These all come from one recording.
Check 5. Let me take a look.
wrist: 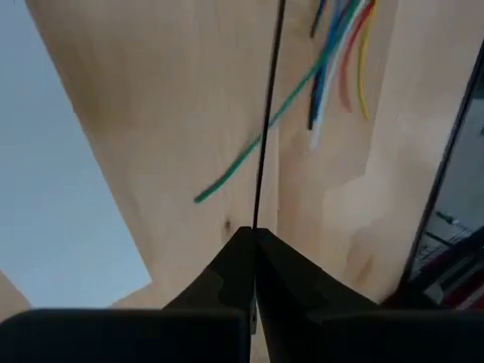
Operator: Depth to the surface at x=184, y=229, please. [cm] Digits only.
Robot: 17.5
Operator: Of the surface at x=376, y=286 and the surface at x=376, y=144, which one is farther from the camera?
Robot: surface at x=376, y=286
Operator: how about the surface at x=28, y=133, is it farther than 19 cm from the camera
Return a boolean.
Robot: False
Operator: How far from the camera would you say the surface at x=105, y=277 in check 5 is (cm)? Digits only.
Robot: 15.2
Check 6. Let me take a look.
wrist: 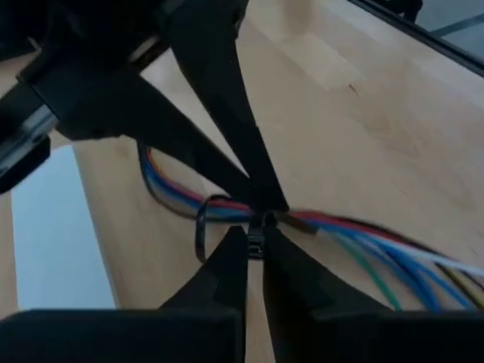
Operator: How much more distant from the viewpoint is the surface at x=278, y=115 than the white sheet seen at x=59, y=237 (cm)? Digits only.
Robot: 6.3
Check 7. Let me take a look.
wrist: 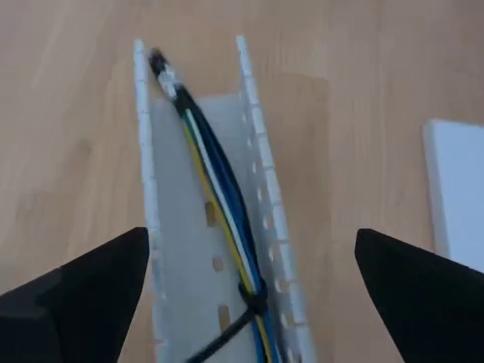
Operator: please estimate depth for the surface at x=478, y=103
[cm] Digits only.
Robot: 21.2
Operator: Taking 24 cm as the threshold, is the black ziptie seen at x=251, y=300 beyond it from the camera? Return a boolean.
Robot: False
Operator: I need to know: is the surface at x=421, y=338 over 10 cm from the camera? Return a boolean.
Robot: False
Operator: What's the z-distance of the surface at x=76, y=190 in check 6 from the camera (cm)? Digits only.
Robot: 23.1
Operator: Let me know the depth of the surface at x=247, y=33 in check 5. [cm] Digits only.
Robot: 14.9
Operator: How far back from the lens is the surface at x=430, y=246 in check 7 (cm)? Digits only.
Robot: 17.6
